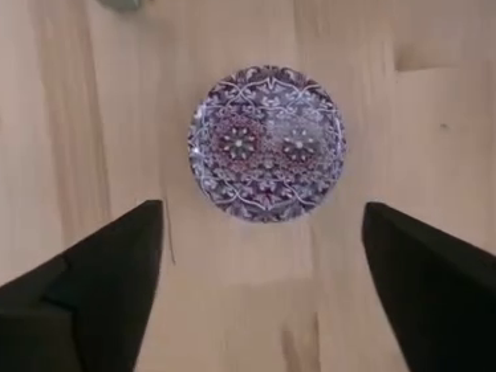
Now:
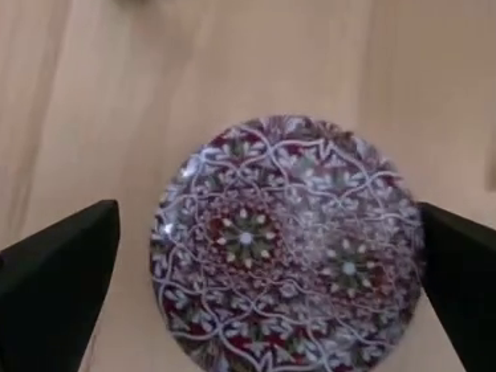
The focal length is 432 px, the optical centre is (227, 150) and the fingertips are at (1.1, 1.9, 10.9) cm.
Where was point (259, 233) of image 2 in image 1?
[245, 138]
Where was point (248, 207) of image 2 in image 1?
[236, 126]
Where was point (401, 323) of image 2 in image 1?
[336, 167]
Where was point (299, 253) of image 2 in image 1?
[269, 144]
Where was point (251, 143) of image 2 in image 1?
[229, 91]
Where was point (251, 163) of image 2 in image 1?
[231, 102]
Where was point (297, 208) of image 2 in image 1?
[263, 120]
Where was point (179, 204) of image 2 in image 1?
[198, 135]
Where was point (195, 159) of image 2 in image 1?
[200, 108]
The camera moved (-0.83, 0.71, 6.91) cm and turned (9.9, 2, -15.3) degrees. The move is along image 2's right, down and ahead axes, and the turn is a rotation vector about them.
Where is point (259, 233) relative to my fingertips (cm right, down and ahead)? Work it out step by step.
Same point in image 1: (245, 138)
Lens distortion: small
Without the rotation = (245, 138) rotated by (-9.9, -2, 15.3) degrees = (223, 215)
Parallax in x = 223 − 259 = -36 px
Pixels from centre = 223 − 227 = -4 px
Depth = (focal length × move right − pixels from centre × move ahead) / parallax = (432 × (-0.83) − (-4) × 6.91) / (-36) = (-358.56 − (-27.64)) / (-36) = -330.92 / (-36) = 9.2 cm
Right of the camera = (x − centre x) × depth / focal length = (259 − 227) × 9.2 / 432 = 0.7 cm
Down from the camera = (y − centre y) × depth / focal length = (233 − 150) × 9.2 / 432 = 1.8 cm
Offset = (right, down, depth) − fingertips = (0.7, 1.8, 9.2) − (1.1, 1.9, 10.9) = (-0.4, -0.1, -1.7) cm
Is that point where the fingertips would close? yes
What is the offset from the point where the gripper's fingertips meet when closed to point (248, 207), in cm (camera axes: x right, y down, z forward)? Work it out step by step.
Same point in image 1: (236, 126)
Lens distortion: small
Without the rotation = (236, 126) rotated by (-9.9, -2, 15.3) degrees = (217, 201)
Parallax in x = 217 − 248 = -31 px
Pixels from centre = 217 − 227 = -10 px
Depth = (focal length × move right − pixels from centre × move ahead) / parallax = (432 × (-0.83) − (-10) × 6.91) / (-31) = (-358.56 − (-69.1)) / (-31) = -289.46 / (-31) = 9.3 cm
Right of the camera = (x − centre x) × depth / focal length = (248 − 227) × 9.3 / 432 = 0.5 cm
Down from the camera = (y − centre y) × depth / focal length = (207 − 150) × 9.3 / 432 = 1.2 cm
Offset = (right, down, depth) − fingertips = (0.5, 1.2, 9.3) − (1.1, 1.9, 10.9) = (-0.6, -0.7, -1.6) cm
Is that point where the fingertips would close? maybe
